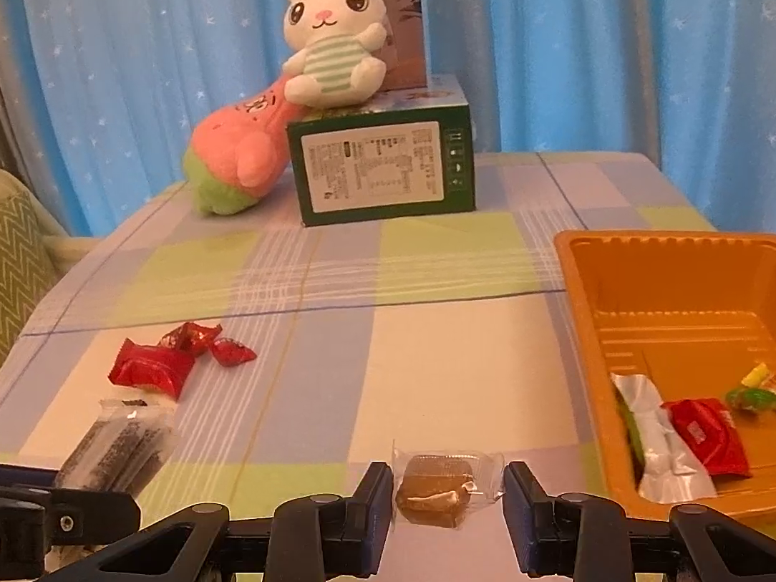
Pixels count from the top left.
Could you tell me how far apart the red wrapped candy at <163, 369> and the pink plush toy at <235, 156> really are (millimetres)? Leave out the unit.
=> 346
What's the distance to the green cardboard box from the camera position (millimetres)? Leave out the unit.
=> 572
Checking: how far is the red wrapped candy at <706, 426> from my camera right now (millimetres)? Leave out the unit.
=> 301
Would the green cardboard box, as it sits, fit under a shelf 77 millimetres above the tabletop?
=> No
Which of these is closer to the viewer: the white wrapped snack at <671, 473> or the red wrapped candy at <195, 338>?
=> white wrapped snack
